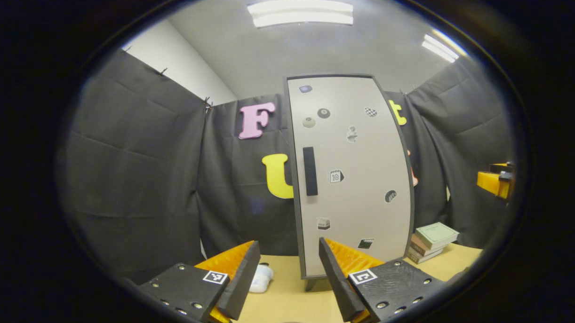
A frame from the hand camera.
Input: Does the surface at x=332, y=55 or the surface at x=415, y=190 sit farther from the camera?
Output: The surface at x=332, y=55.
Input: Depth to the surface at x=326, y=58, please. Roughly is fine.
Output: 172 centimetres.
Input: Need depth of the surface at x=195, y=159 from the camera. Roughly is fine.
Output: 101 centimetres.
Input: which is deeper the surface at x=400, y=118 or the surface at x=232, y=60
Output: The surface at x=232, y=60.
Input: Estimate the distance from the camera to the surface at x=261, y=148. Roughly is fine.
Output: 104 centimetres.
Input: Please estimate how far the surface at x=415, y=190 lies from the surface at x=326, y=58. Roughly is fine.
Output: 226 centimetres.
